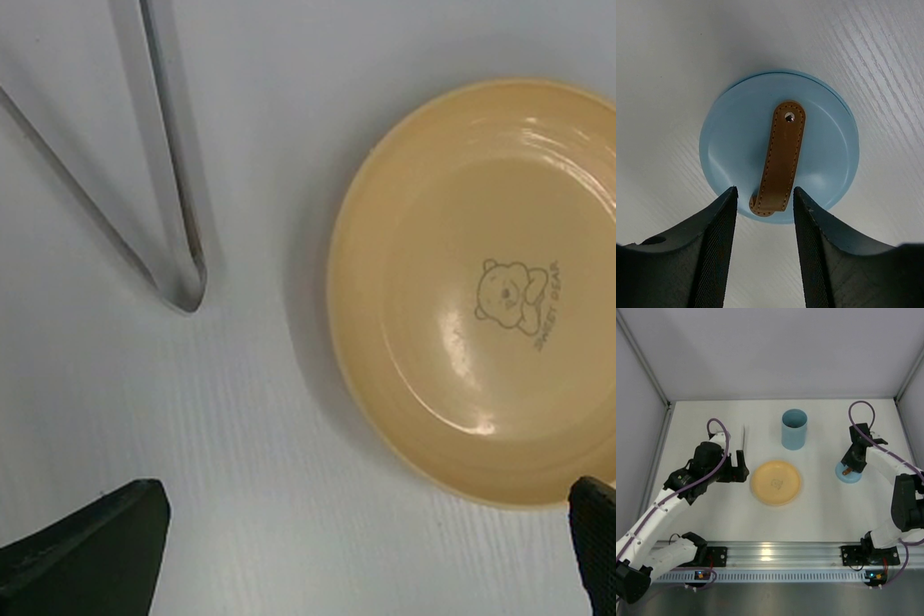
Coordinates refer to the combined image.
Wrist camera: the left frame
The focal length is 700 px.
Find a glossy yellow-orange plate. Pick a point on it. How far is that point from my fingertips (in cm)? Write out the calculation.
Where the fingertips would meet: at (362, 496), depth ≈ 14.9 cm
Glossy yellow-orange plate: at (522, 289), depth ≈ 34.4 cm
Forward = object depth − fingertip depth = 34.4 − 14.9 = 19.5 cm
Right of the fingertips ≈ 8.0 cm
Down from the fingertips ≈ -7.7 cm
Distance = √(forward² + right² + down²) = √(19.5² + 8.0² + (-7.7)²) = 22.4 cm
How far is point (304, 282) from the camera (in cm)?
32.2
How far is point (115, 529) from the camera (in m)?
0.12
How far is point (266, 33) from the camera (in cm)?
31.4
